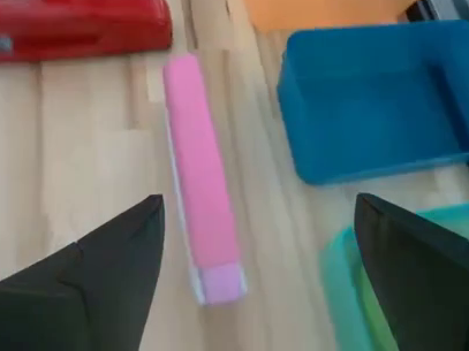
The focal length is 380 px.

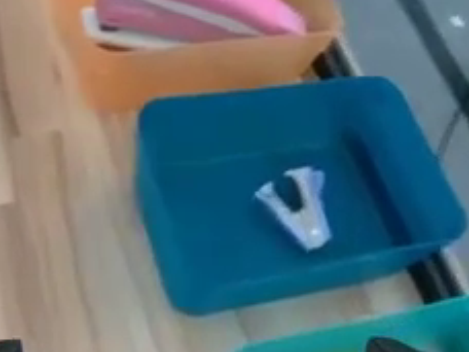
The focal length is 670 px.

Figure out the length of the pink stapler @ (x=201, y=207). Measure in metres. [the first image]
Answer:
0.179 metres
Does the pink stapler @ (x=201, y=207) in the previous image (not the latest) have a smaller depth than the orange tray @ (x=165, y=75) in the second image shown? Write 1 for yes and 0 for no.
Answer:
1
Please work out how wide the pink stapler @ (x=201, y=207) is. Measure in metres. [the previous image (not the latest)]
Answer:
0.035 metres
